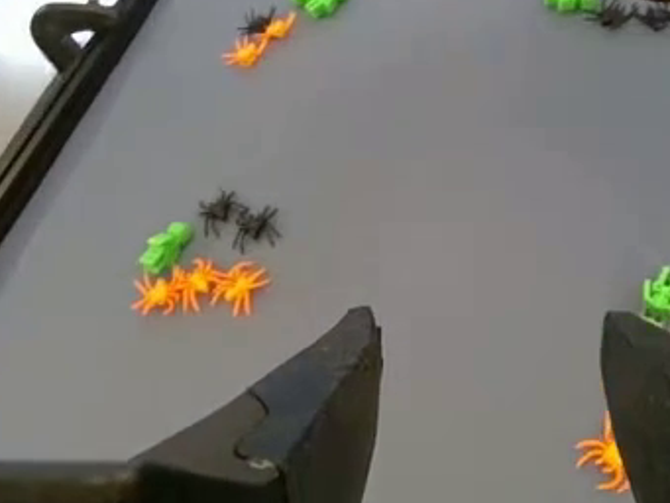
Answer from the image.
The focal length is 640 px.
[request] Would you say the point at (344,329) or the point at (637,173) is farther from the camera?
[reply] the point at (637,173)
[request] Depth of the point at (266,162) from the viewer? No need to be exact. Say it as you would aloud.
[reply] forty-one centimetres
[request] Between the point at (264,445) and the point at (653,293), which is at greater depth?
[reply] the point at (653,293)
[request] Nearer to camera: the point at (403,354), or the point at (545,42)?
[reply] the point at (403,354)
